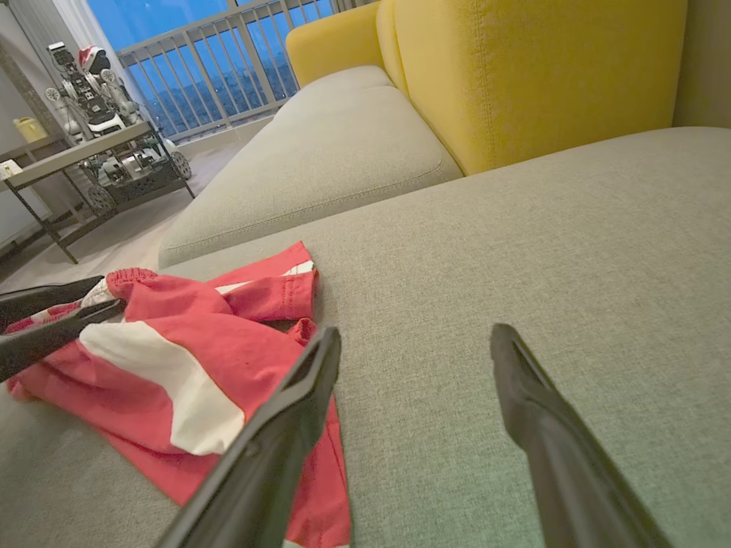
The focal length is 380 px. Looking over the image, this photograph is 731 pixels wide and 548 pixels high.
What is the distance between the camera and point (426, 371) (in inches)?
7.83

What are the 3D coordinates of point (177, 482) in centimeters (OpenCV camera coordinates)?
(-8.9, 10.0, 18.9)

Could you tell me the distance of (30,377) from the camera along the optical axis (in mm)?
250

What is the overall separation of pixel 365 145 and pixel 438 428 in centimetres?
62.2

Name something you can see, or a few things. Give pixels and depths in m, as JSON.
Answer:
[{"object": "garment", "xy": [173, 320], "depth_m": 0.214}, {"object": "yellow backrest", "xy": [531, 75], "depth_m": 0.443}]

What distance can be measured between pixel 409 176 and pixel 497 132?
15.2cm

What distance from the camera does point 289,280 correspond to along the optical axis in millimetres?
246

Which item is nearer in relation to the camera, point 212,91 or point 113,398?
point 113,398

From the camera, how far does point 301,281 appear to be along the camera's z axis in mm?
245

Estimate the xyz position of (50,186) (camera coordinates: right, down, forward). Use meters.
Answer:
(-1.949, -0.547, 2.513)

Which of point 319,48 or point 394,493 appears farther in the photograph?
point 319,48

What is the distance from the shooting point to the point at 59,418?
0.890 feet

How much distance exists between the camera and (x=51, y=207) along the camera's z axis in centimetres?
250.2

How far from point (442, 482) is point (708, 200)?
261 millimetres

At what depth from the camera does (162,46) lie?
126.29 inches

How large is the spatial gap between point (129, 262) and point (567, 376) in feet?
6.099

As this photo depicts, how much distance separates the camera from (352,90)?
4.668ft

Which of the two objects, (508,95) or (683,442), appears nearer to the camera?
(683,442)
